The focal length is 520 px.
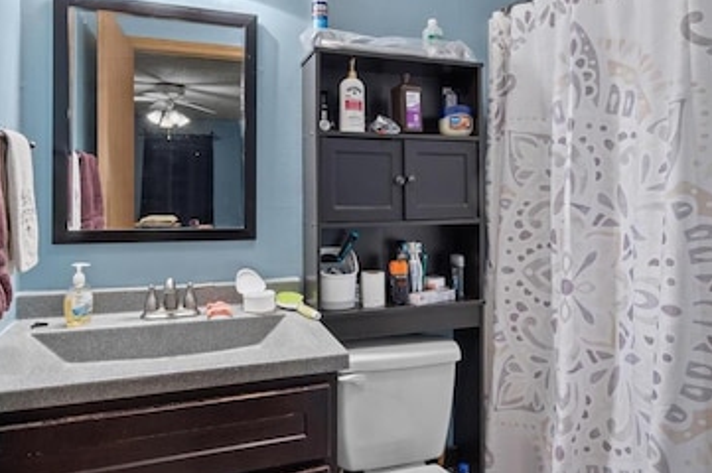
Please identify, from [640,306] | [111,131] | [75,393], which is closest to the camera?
[75,393]

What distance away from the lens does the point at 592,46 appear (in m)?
1.41

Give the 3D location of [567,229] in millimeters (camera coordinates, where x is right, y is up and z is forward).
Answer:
(624, 27, 1505)

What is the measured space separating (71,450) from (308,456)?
494 mm

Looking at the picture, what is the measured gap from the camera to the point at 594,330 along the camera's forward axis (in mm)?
1484

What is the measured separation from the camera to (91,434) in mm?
1102

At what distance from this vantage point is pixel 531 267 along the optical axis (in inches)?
71.2

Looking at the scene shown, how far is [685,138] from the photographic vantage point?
116 cm

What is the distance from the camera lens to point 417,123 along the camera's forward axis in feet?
5.87

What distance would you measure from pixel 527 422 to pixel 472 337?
34 centimetres

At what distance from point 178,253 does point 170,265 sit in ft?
0.14

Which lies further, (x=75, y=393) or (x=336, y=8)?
(x=336, y=8)

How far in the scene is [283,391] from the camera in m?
1.24

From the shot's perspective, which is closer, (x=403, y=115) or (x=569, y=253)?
(x=569, y=253)

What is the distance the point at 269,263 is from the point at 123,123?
0.64 m

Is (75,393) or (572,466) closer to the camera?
(75,393)

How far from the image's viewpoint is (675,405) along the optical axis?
1232 millimetres

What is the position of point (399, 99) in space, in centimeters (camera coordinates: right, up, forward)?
(16, 50, 181)

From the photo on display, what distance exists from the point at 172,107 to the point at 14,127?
43 centimetres

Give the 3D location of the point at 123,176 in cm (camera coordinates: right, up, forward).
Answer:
(-72, 20, 163)

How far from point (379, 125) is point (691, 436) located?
1.21 metres

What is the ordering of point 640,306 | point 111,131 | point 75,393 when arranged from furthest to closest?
point 111,131, point 640,306, point 75,393

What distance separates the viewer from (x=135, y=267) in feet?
5.44
